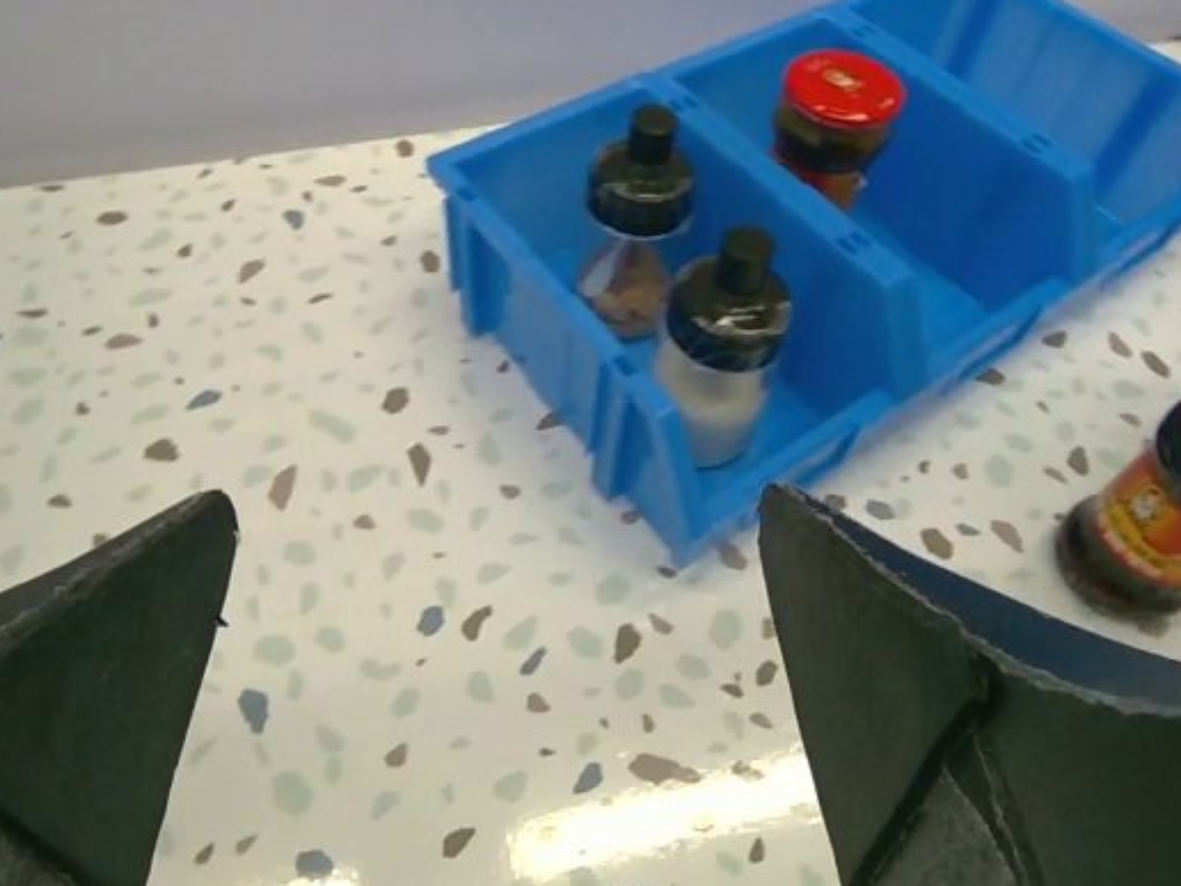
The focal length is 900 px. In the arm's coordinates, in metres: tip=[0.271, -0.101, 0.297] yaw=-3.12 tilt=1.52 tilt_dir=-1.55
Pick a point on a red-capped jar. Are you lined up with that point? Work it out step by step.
Red-capped jar: at (841, 106)
Spot straight below the gripper: (511, 848)
Gap right in the picture ≈ 0.171 m
Gap up in the picture ≈ 0.329 m
Picture right, in the arm's axes = (cos(yaw), sin(yaw)) = (cos(-3.12), sin(-3.12)) = (-1.000, -0.022)
Picture up, in the arm's axes = (-sin(yaw), cos(yaw)) = (0.022, -1.000)
Move = gap right * picture right + gap up * picture up = 0.171 * (-1.000, -0.022) + 0.329 * (0.022, -1.000) = (-0.164, -0.333) m
New position = tip + move = (0.271, -0.101) + (-0.164, -0.333) = (0.107, -0.434) m
Length of the move = sqrt((-0.164)^2 + (-0.333)^2) = 0.371 m
Lined up (within 0.02 m)? 0.371 >= 0.02, so no
